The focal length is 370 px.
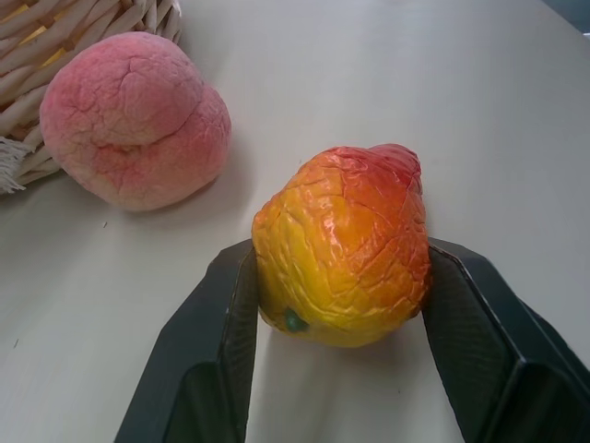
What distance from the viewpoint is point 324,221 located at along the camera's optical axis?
0.080 metres

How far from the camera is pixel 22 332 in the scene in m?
0.131

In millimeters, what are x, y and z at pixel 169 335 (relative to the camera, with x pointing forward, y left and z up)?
(64, 22, -20)

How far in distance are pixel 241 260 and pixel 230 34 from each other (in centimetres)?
18.2

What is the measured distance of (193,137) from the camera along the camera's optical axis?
126 millimetres

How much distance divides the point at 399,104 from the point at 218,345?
144 mm

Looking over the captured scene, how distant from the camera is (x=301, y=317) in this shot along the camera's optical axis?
0.272 feet

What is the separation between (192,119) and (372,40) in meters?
0.123

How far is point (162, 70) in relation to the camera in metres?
0.115

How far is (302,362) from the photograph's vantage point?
0.108 meters

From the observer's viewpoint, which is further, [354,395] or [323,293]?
[354,395]

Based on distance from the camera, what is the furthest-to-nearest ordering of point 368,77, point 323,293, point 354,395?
point 368,77 > point 354,395 > point 323,293

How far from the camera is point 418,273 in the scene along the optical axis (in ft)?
0.265

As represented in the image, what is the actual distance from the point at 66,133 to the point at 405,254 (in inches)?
4.46

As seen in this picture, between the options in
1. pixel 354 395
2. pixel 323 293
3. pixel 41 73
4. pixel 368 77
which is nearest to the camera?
pixel 323 293

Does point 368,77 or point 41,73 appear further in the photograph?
point 368,77

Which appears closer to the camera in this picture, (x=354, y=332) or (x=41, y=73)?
(x=354, y=332)

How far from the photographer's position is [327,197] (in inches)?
3.22

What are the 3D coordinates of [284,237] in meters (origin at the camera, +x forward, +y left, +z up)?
(0.085, 0.002, -0.003)

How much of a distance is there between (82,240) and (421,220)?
0.133 metres

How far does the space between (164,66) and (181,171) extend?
35 millimetres

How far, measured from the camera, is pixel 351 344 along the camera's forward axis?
84mm

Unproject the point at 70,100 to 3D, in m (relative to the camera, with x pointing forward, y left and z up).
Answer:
(0.116, 0.072, 0.040)
